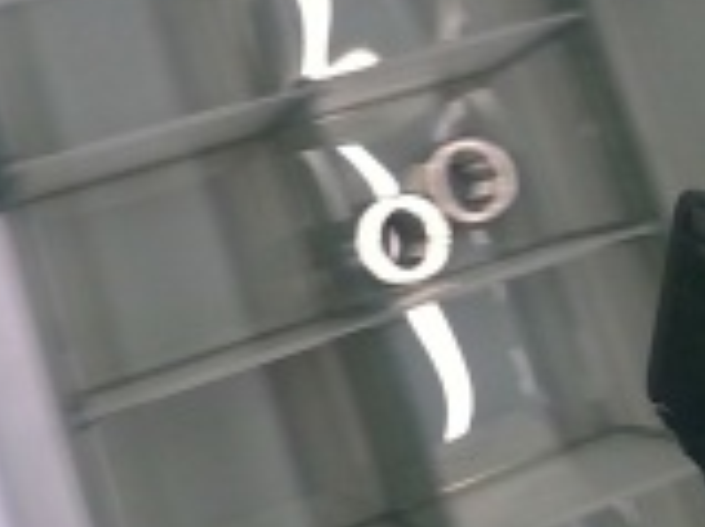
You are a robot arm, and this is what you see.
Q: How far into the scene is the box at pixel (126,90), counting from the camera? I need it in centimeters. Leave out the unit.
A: 22.4
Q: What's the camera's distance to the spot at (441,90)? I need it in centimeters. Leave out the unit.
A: 24.9
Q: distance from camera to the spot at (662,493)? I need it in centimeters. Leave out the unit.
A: 25.8
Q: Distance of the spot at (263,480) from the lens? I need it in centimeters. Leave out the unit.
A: 22.8
